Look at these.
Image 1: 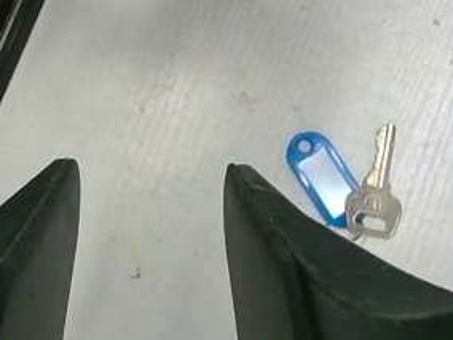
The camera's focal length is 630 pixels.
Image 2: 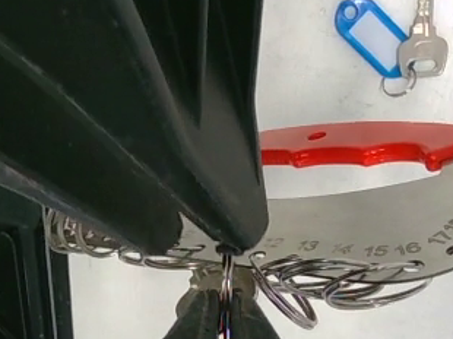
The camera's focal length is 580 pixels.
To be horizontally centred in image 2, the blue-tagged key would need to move left.
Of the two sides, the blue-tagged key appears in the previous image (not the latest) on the right.
